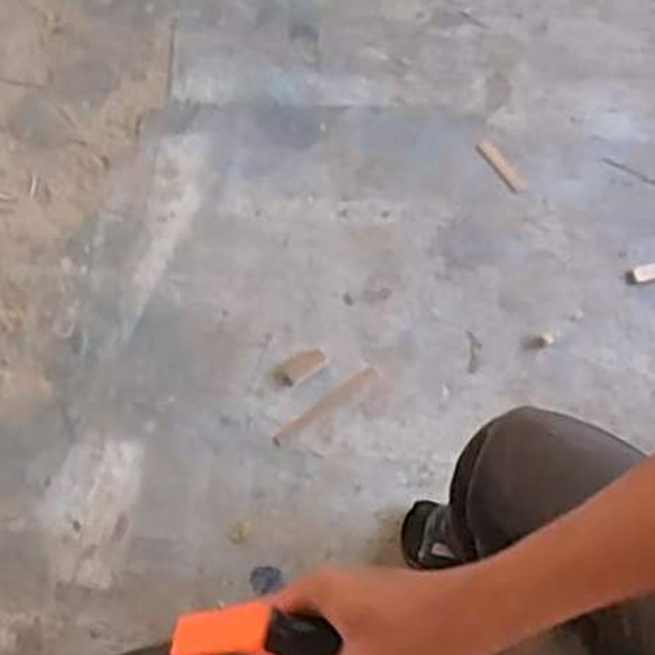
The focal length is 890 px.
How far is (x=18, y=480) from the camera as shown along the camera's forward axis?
1338 millimetres

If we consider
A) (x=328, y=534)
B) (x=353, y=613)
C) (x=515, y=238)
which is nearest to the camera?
(x=353, y=613)

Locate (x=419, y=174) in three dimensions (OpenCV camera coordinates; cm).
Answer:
(15.6, -25.8, 153.2)

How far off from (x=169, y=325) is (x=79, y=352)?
0.485ft

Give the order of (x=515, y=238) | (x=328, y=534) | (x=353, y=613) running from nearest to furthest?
(x=353, y=613), (x=328, y=534), (x=515, y=238)

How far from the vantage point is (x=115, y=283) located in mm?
1444

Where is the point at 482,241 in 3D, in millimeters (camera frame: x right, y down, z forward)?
(256, -142, 1486)

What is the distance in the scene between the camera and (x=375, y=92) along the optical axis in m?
1.575

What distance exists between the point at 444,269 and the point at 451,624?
1.088 meters

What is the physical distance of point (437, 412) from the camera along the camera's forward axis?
138.8 centimetres

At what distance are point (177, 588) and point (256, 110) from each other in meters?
0.809

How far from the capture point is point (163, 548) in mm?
1302

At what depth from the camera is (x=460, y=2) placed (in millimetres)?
1639

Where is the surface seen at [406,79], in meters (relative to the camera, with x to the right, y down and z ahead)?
(0.138, -0.433, 1.585)

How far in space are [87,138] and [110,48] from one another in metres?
0.174

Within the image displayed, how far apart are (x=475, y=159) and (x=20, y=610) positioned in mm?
1029

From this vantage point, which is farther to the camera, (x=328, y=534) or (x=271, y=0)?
(x=271, y=0)

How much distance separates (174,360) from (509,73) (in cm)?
77.3

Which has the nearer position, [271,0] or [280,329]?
[280,329]

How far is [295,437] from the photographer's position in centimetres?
136.7

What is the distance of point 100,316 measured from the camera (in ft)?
4.678

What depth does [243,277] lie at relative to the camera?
1457 mm

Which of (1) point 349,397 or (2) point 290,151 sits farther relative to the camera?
(2) point 290,151
